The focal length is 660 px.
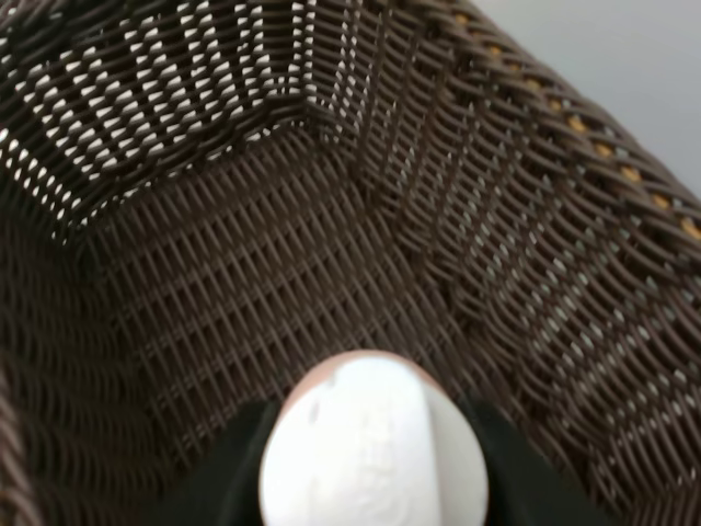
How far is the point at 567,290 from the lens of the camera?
0.218 m

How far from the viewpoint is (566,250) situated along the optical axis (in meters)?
0.212

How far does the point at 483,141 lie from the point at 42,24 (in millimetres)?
167

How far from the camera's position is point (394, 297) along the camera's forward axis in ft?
0.912

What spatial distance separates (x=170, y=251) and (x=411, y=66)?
0.431 feet

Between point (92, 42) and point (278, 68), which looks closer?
point (92, 42)

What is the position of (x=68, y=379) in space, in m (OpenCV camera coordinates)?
(-0.086, 0.034, 0.203)

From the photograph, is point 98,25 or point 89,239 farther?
point 89,239

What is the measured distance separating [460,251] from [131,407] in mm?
137

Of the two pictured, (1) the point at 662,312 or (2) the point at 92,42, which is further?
(2) the point at 92,42

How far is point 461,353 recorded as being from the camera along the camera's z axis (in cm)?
26.4

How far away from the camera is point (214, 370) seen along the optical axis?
0.263 meters

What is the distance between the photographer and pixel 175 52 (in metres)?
0.279

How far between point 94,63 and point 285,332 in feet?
0.434

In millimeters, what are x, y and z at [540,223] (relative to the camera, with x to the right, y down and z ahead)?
(63, -14, 218)

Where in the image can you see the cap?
[372,449]

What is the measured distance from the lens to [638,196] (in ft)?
0.598

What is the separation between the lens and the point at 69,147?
281 mm
